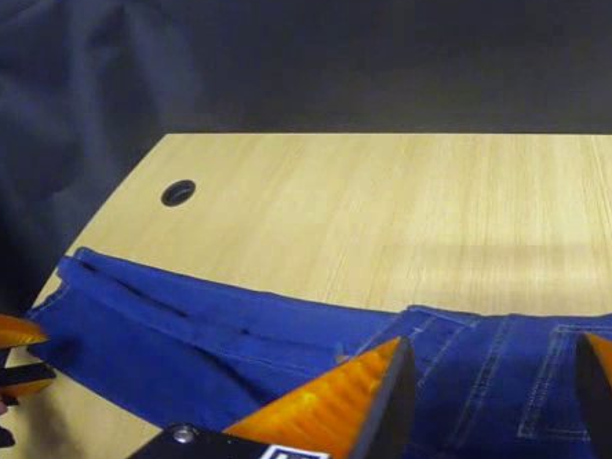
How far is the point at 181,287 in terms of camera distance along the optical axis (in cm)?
47.4

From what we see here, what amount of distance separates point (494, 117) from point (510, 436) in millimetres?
421

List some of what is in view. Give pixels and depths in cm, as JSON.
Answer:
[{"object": "table", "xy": [509, 201], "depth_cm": 44.6}, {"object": "jeans", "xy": [481, 367], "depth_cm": 29.5}]

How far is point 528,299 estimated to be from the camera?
35.6cm

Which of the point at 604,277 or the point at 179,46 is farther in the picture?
the point at 179,46

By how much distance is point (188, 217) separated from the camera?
1.979 feet

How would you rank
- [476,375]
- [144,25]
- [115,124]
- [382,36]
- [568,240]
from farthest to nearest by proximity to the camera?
[115,124] > [144,25] > [382,36] > [568,240] > [476,375]

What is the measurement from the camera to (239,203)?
1.943 ft

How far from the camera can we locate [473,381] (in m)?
0.288

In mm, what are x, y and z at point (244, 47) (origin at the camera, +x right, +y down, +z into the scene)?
(-95, -251, 526)

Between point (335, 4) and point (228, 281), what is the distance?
0.357 meters

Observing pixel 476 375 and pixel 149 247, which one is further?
pixel 149 247

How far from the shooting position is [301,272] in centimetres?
47.3

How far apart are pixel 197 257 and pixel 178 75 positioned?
12.00 inches

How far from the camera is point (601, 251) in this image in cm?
35.7

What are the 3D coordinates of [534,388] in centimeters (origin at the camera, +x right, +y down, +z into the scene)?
(14.3, 13.1, 26.0)

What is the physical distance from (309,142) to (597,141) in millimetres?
413

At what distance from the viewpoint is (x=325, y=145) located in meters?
0.638
